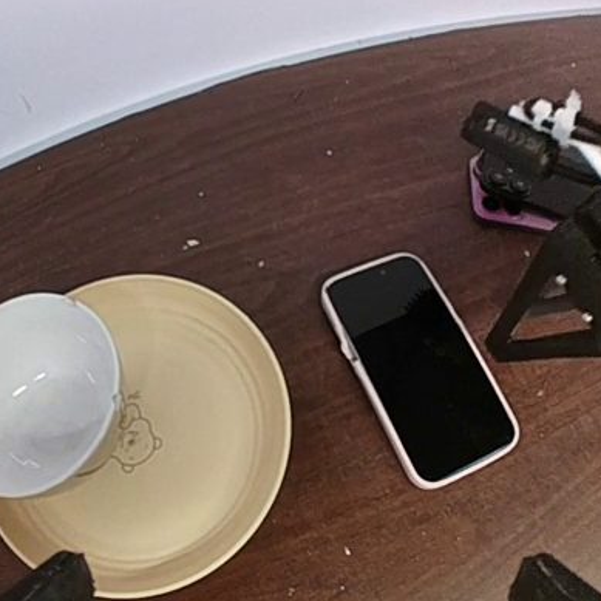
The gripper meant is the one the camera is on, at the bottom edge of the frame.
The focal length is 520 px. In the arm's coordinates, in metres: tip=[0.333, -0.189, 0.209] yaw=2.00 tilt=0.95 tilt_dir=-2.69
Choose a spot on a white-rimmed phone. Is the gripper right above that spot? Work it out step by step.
White-rimmed phone: pixel (447, 417)
Spot straight below the gripper: (309, 594)
Offset right in the image ≈ 0.082 m
Offset up in the image ≈ 0.101 m
Image right, in the arm's axes = (cos(yaw), sin(yaw)) = (cos(2.00), sin(2.00)) = (-0.416, 0.909)
Image up, in the arm's axes = (-sin(yaw), cos(yaw)) = (-0.909, -0.416)
Move = offset right × image right + offset up × image up = 0.082 × (-0.416, 0.909) + 0.101 × (-0.909, -0.416) = (-0.126, 0.033) m
New position = tip + move = (0.333, -0.189) + (-0.126, 0.033) = (0.207, -0.156) m
Length of the move = √((-0.126)² + 0.033²) = 0.130 m
Lined up (within 0.02 m)? 0.130 ≥ 0.02, so no
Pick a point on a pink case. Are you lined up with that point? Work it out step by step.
Pink case: pixel (416, 479)
Spot straight below the gripper: (309, 594)
Offset right in the image ≈ 0.060 m
Offset up in the image ≈ 0.065 m
Image right, in the arm's axes = (cos(yaw), sin(yaw)) = (cos(2.00), sin(2.00)) = (-0.416, 0.909)
Image up, in the arm's axes = (-sin(yaw), cos(yaw)) = (-0.909, -0.416)
Move = offset right × image right + offset up × image up = 0.060 × (-0.416, 0.909) + 0.065 × (-0.909, -0.416) = (-0.084, 0.028) m
New position = tip + move = (0.333, -0.189) + (-0.084, 0.028) = (0.249, -0.161) m
Length of the move = √((-0.084)² + 0.028²) = 0.089 m
Lined up (within 0.02 m)? 0.089 ≥ 0.02, so no
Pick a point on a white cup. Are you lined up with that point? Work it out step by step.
White cup: pixel (28, 391)
Spot straight below the gripper: (309, 594)
Offset right in the image ≈ -0.174 m
Offset up in the image ≈ 0.106 m
Image right, in the arm's axes = (cos(yaw), sin(yaw)) = (cos(2.00), sin(2.00)) = (-0.416, 0.909)
Image up, in the arm's axes = (-sin(yaw), cos(yaw)) = (-0.909, -0.416)
Move = offset right × image right + offset up × image up = -0.174 × (-0.416, 0.909) + 0.106 × (-0.909, -0.416) = (-0.024, -0.202) m
New position = tip + move = (0.333, -0.189) + (-0.024, -0.202) = (0.309, -0.391) m
Length of the move = √((-0.024)² + (-0.202)²) = 0.203 m
Lined up (within 0.02 m)? 0.203 ≥ 0.02, so no
